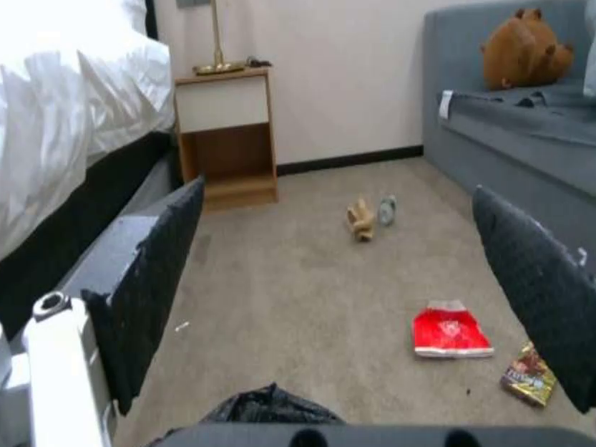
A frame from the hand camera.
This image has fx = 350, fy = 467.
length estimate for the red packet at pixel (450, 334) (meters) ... 0.158
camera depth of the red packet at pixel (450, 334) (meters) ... 0.773
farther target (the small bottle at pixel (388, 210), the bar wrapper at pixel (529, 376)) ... small bottle
